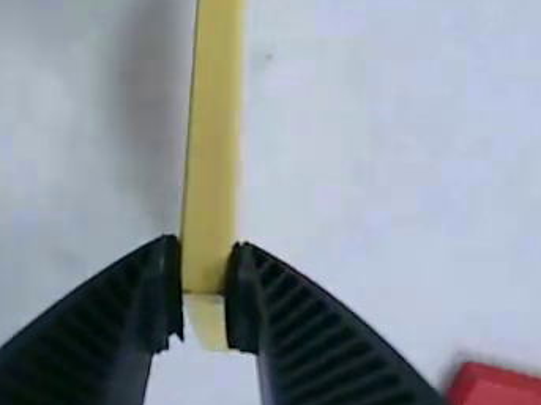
How far away from the viewer does the surface at (201,363) sit? Reply in plain English. -> Looking through the camera, the surface at (201,363) is about 0.204 meters away.
Would you say the surface at (300,142) sits under 0.3 meters away from the camera? Yes or no? -> Yes
The surface at (429,322) is how far from the camera? Reply in plain English. -> The z-distance from the camera to the surface at (429,322) is 0.207 meters.
How far from the camera would you say the surface at (218,98) is? Reply in plain English. -> The distance between the lens and the surface at (218,98) is 0.131 meters.
From this vantage point, how far off is the surface at (344,158)? Reply in plain English. -> The surface at (344,158) is at a depth of 0.181 meters.
Give me the depth of the surface at (272,207). Reply in plain English. -> The distance between the lens and the surface at (272,207) is 0.185 meters.
